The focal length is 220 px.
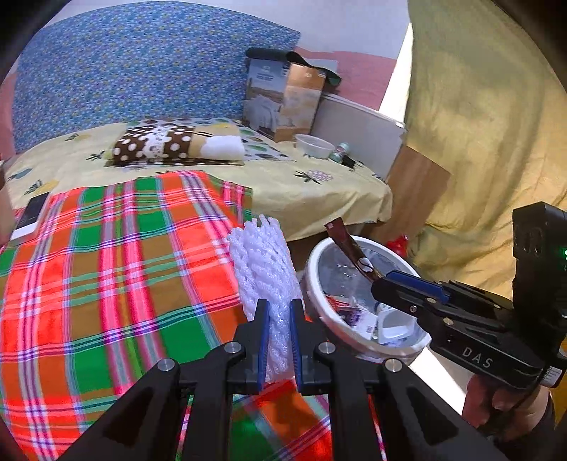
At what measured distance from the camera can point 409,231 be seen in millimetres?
1002

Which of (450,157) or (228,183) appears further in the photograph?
(450,157)

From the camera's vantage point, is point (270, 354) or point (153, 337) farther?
point (153, 337)

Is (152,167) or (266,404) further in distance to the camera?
(152,167)

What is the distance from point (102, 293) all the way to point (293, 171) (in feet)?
2.55

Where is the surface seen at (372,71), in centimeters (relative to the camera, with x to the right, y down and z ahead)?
(54.4, -105.8, 89.3)

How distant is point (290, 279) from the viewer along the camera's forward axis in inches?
5.47

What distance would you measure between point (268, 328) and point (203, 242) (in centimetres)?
20.7

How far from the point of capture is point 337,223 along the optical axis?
0.17m

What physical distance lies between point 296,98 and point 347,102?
31.7cm

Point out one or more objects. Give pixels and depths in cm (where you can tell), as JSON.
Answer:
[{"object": "white foam fruit net", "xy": [264, 258]}, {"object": "white trash bin", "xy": [358, 349], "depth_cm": 23.2}, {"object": "yellow curtain", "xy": [478, 124]}, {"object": "wrapper", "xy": [350, 246], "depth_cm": 16.6}]

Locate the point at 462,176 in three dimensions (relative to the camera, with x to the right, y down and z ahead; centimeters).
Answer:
(87.6, -34.8, 73.7)

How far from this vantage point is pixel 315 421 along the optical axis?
0.15 meters

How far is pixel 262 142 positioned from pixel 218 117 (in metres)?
0.47

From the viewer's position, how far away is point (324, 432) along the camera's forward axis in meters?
0.14

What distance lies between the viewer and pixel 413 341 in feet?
0.89

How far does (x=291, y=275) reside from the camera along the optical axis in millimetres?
142

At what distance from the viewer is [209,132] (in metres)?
0.69
